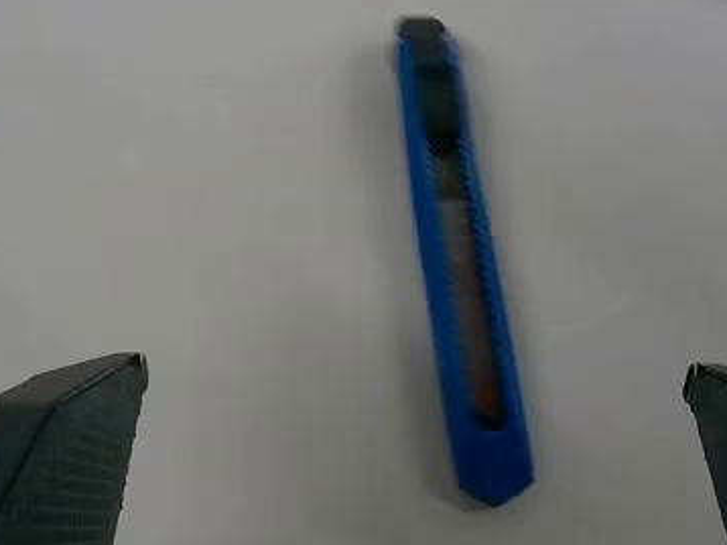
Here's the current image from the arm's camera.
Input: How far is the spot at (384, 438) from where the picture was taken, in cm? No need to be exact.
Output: approximately 14 cm
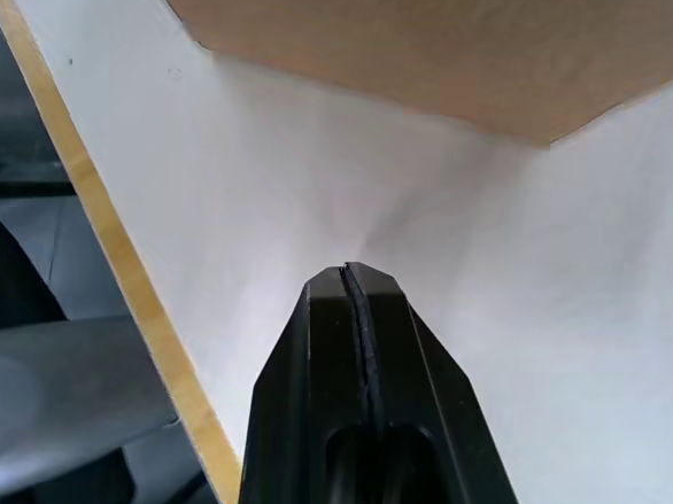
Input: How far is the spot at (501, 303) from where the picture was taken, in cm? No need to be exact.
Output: approximately 10 cm
